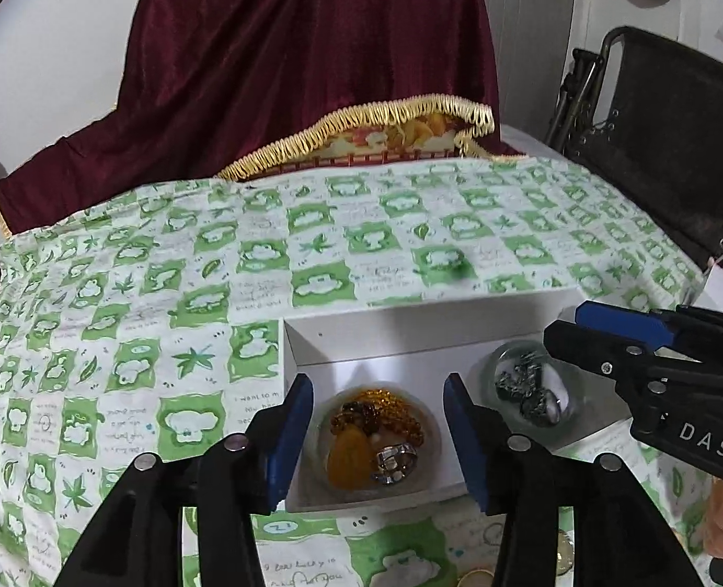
Query: Which is farther away in this picture, the shiny yellow stone at (351,460) or the smooth white paper box at (431,327)?
Result: the smooth white paper box
Query: Compute the depth of the point at (391,211) in camera coordinates.
Result: 30.7 cm
Query: By how much does the camera's distance to the point at (629,231) exceed its distance to the point at (372,261)?
Result: 6.5 cm
Query: What distance is there between the shiny yellow stone at (351,460) and the smooth white paper box at (431,327)?
Result: 8.6 cm
Query: Which sits in front relative to the camera, the point at (346,496) or the point at (170,358)?
Result: the point at (346,496)
Query: Which lies at a shorter distance from the camera: the point at (160,304) or the point at (232,87)?
Result: the point at (160,304)
Query: How distant is the point at (160,304) from the point at (346,496)?
Result: 19.4 cm
